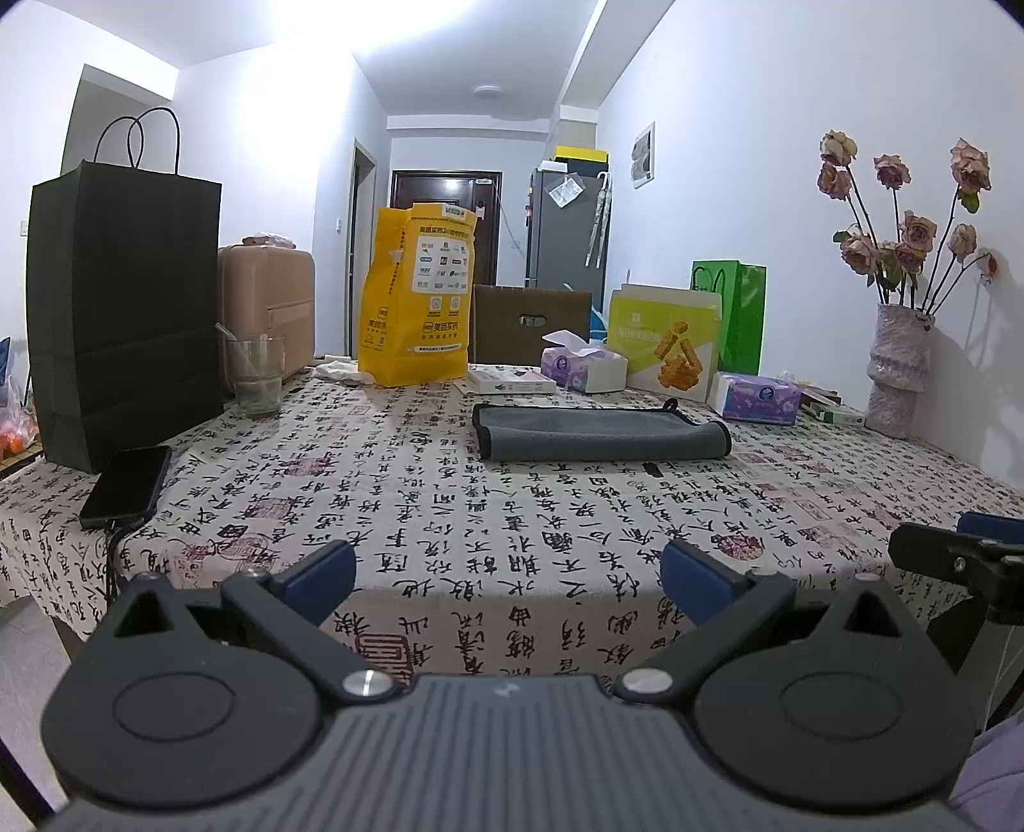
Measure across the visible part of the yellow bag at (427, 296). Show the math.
Actual size ≈ 18.8 cm
Edges: (363, 292), (472, 299)
Apparent size = √((472 − 363)² + (299 − 292)²) = 109 px
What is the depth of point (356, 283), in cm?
379.9
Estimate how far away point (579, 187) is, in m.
3.087
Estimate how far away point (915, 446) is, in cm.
60.9
